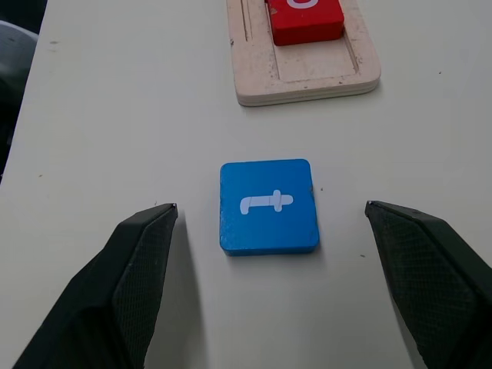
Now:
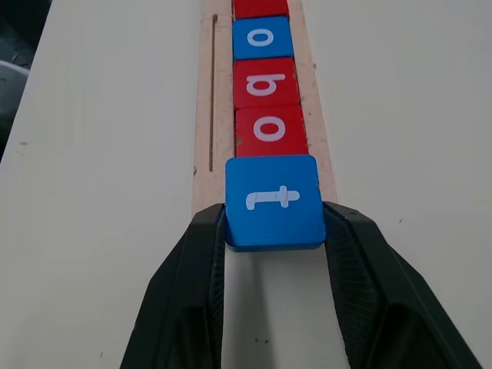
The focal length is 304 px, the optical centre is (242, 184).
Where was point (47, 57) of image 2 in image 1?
out of view
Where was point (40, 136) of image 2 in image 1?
[70, 36]
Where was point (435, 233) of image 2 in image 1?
[470, 78]
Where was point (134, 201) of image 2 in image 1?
[172, 77]
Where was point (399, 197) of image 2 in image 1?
[431, 52]
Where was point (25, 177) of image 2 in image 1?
[60, 70]
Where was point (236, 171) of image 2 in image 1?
moved
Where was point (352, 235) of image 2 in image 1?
on the gripper
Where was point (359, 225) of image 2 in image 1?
on the gripper
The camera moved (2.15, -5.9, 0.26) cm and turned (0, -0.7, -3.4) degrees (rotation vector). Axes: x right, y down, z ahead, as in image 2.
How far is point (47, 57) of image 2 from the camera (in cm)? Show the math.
In image 1: out of view, so can't triangulate
Depth ≈ 17.8 cm
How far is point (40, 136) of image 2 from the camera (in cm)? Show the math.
In image 1: (70, 36)
Lens distortion: small
With the camera's turn undone = (70, 36) rotated by (0, 0.7, 3.4) degrees = (84, 27)
Shift in y = 27 - 136 = -109 px
Pixels from centre = 27 - 184 = -157 px
Depth = (focal length * move down - pixels from centre * move ahead) / shift = (304 * (-5.9) - (-157) * 0.26) / (-109) = (-1793.6 - (-40.82)) / (-109) = -1752.78 / (-109) = 16.1 cm
